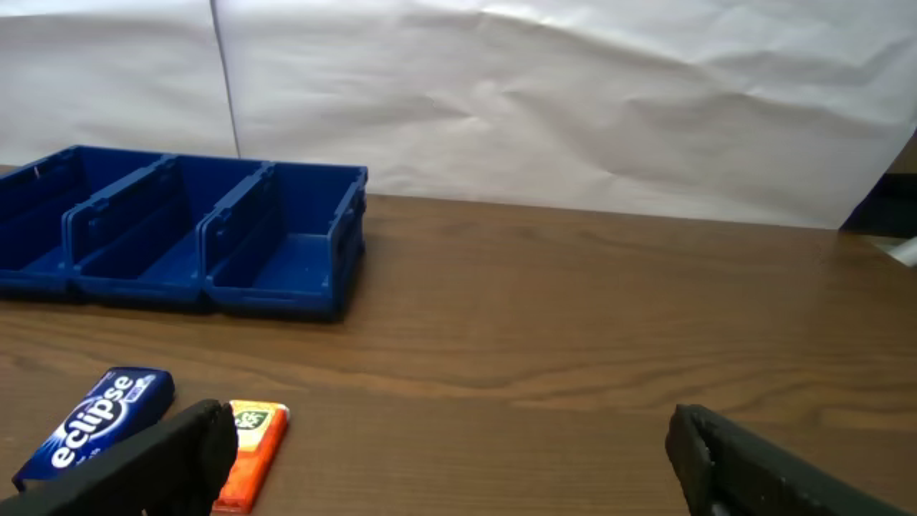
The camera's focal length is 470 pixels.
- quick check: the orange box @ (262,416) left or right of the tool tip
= left
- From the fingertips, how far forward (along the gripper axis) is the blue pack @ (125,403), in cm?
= 12.0
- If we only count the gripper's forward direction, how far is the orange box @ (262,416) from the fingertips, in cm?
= 12.6
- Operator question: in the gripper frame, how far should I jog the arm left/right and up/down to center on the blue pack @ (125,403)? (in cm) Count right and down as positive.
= (-19.3, 12.4)
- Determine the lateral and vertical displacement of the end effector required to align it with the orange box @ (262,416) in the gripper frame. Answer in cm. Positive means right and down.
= (-11.7, 13.8)
